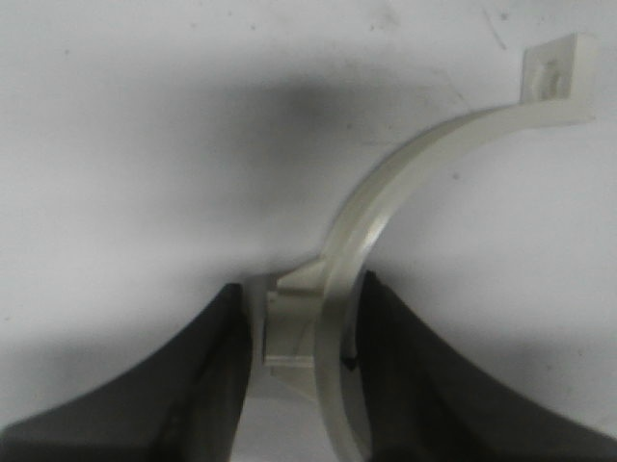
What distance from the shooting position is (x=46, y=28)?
0.12 m

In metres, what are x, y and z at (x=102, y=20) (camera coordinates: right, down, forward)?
(-0.050, -0.046, 0.116)

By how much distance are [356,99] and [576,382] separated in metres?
0.11

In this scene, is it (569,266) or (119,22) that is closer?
(119,22)

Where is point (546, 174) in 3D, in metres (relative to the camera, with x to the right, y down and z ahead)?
(0.067, -0.010, 0.134)

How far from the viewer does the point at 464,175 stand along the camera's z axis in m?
0.13

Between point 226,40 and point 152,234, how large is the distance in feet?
0.17

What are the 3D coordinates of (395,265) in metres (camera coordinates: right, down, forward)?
(0.024, 0.015, 0.131)

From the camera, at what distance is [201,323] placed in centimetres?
9.8

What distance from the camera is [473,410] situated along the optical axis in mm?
69

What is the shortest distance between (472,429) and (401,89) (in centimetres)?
8.8

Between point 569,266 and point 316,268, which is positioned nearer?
point 316,268

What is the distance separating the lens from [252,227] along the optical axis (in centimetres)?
12.6

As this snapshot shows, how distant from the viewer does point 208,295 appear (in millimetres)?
126

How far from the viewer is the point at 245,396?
0.12m

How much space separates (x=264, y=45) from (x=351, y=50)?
2.3cm

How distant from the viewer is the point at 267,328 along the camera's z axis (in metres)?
0.12

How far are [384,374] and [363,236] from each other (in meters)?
0.03

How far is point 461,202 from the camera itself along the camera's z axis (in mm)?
132

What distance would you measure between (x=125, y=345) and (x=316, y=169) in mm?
68
